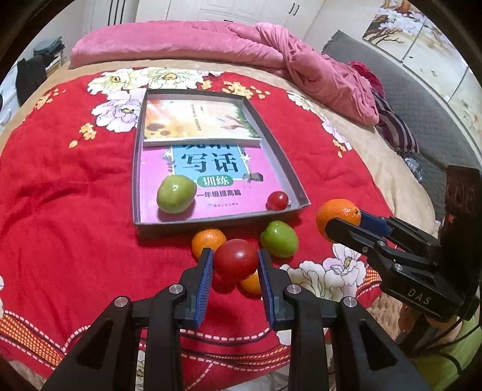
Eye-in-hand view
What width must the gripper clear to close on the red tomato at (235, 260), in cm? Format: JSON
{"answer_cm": 2.8}
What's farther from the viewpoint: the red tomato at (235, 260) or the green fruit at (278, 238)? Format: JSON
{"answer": "green fruit"}
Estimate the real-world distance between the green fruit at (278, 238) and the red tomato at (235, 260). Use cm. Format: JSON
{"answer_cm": 12.5}
